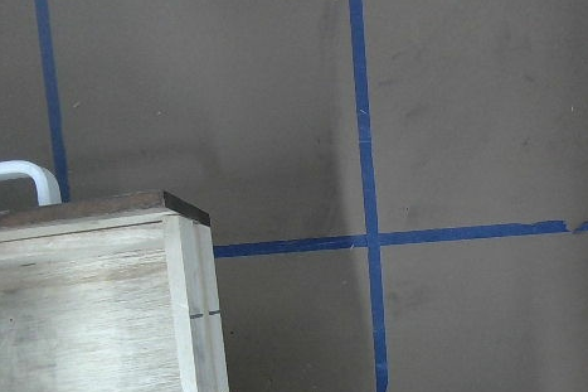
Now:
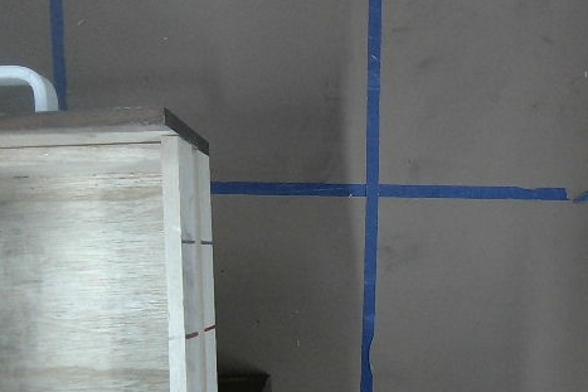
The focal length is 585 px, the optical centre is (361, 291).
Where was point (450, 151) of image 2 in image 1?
[446, 195]
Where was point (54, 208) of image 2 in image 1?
[63, 292]
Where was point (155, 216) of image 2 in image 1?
[162, 290]
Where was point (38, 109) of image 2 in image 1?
[41, 201]
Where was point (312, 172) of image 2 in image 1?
[312, 227]
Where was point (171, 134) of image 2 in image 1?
[172, 214]
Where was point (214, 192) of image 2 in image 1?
[218, 256]
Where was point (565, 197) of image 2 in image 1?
[565, 228]
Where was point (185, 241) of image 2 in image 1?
[193, 316]
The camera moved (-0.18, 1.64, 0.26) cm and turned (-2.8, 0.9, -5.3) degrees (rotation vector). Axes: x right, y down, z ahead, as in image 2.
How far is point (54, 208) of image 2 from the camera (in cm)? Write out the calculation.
In image 1: (63, 292)
Lens distortion: small
Without the rotation = (63, 292) rotated by (2.8, -0.9, 5.3) degrees = (53, 235)
Shift in y = 235 - 208 = 27 px
Pixels from centre = 235 - 291 = -56 px
Depth = (focal length * move down - pixels from centre * move ahead) / shift = (585 * 1.64 - (-56) * 0.26) / 27 = (959.4 - (-14.56)) / 27 = 973.96 / 27 = 36.1 cm
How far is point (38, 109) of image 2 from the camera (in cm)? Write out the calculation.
In image 1: (41, 201)
Lens distortion: small
Without the rotation = (41, 201) rotated by (2.8, -0.9, 5.3) degrees = (37, 140)
Shift in y = 140 - 109 = 31 px
Pixels from centre = 140 - 291 = -151 px
Depth = (focal length * move down - pixels from centre * move ahead) / shift = (585 * 1.64 - (-151) * 0.26) / 31 = (959.4 - (-39.26)) / 31 = 998.66 / 31 = 32.2 cm
